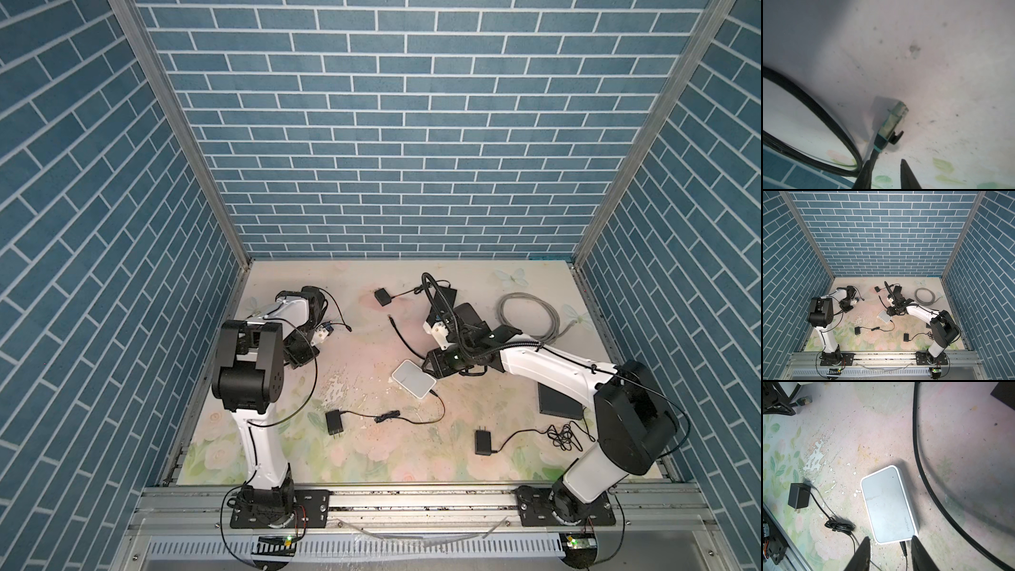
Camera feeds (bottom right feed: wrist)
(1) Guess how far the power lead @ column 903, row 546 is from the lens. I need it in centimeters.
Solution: Its depth is about 16.1 cm.
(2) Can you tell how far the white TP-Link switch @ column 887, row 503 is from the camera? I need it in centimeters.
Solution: Roughly 16.0 cm.
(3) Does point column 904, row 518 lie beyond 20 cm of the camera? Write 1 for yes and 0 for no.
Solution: 0
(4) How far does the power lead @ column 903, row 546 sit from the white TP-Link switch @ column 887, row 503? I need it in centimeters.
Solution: ~6.8 cm
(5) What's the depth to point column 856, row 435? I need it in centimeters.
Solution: The camera is 21.4 cm from point column 856, row 435.
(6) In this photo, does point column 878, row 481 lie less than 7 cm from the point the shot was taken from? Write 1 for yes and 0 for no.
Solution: 0
